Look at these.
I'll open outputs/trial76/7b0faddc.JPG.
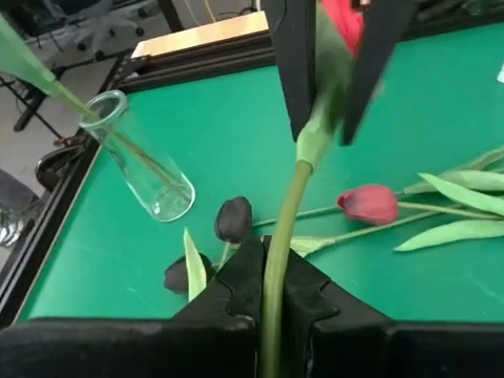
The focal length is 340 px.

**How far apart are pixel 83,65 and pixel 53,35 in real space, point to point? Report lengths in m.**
0.85 metres

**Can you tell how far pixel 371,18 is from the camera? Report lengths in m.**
0.10 metres

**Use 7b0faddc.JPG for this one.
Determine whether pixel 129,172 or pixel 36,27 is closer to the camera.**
pixel 129,172

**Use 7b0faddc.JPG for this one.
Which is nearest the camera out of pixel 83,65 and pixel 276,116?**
pixel 276,116

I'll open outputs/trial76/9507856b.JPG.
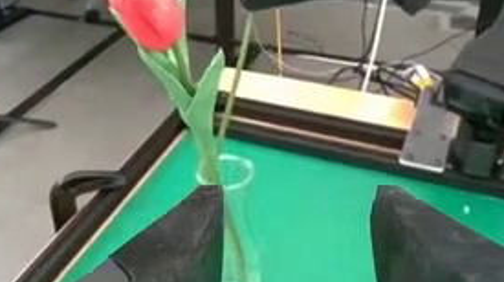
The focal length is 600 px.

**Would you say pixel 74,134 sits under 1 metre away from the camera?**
no

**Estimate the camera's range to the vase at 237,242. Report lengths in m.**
0.50 metres

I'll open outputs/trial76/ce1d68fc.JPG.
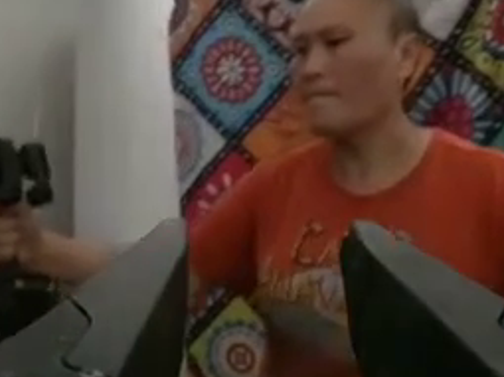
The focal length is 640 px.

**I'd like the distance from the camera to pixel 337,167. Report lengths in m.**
0.94 metres

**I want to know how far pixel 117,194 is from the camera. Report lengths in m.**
3.19 metres

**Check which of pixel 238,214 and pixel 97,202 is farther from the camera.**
pixel 97,202

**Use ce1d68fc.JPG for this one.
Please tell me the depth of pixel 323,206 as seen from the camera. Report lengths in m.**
0.93 metres

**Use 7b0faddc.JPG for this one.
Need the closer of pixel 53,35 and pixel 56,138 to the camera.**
pixel 56,138

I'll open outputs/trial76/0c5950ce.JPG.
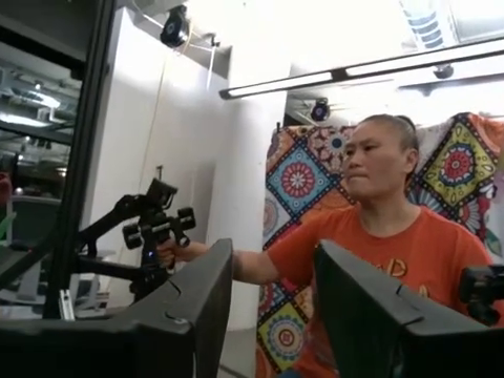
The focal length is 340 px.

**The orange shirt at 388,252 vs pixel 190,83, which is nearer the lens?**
the orange shirt at 388,252

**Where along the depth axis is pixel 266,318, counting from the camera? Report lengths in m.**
1.94 metres

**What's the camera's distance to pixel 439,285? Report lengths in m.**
0.77 metres

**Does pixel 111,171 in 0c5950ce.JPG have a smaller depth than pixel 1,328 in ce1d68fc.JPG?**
no

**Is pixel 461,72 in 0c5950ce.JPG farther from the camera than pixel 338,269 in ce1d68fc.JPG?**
yes

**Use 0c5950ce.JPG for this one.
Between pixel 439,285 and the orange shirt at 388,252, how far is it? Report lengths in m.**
0.13 metres

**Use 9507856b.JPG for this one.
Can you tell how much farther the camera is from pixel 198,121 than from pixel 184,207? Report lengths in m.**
0.30 metres

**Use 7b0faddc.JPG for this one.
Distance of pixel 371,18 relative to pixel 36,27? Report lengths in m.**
3.94 metres

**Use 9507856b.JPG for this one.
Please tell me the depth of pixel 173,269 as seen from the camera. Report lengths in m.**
0.07 metres

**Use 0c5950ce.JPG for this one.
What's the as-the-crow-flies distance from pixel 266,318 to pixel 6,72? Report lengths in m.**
3.24 metres

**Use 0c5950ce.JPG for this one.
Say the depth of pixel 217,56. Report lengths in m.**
3.33 metres

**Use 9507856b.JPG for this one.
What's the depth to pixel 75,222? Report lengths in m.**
0.61 metres

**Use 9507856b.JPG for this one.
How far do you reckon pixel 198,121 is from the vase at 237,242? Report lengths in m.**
0.15 metres

